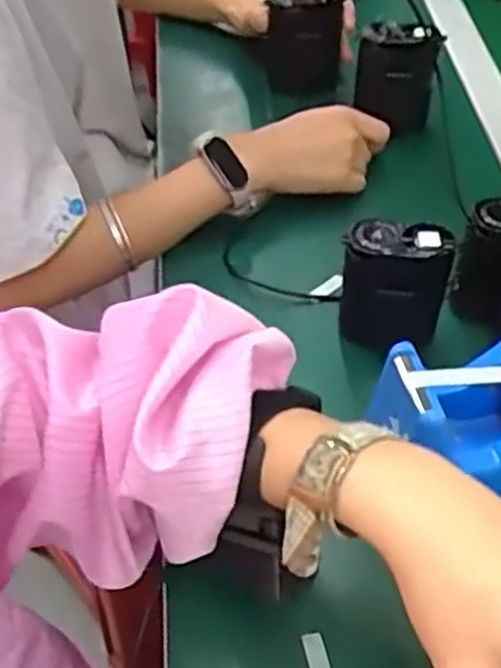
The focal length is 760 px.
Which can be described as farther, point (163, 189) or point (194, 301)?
point (163, 189)

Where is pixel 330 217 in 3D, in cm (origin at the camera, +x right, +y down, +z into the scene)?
(6.6, -9.4, 63.2)

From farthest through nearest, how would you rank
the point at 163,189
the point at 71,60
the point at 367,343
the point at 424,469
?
the point at 71,60
the point at 163,189
the point at 367,343
the point at 424,469

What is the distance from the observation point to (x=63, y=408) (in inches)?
13.68

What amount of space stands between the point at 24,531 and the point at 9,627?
1.83 inches

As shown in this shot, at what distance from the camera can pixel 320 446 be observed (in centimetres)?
31.0

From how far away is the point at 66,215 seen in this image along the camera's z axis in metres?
0.54

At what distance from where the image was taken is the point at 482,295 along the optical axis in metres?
0.54

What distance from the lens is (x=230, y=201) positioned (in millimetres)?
594

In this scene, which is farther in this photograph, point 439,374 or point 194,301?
point 439,374

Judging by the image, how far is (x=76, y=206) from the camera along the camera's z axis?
0.55m

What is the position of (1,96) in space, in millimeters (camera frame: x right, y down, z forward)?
(-150, -142, 481)

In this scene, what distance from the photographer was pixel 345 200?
0.64 meters

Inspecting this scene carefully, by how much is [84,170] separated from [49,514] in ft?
1.22

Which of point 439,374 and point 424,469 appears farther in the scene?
point 439,374

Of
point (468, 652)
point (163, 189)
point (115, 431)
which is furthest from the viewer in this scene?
point (163, 189)

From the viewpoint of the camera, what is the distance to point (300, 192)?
0.62 metres

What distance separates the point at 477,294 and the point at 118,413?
30.3 centimetres

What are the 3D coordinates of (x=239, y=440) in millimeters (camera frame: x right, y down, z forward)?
(-5, 47, 329)

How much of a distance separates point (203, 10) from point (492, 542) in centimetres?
66.5

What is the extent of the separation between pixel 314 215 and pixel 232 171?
0.08 m

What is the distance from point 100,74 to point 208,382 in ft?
1.76

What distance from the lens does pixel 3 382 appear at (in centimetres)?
32.1
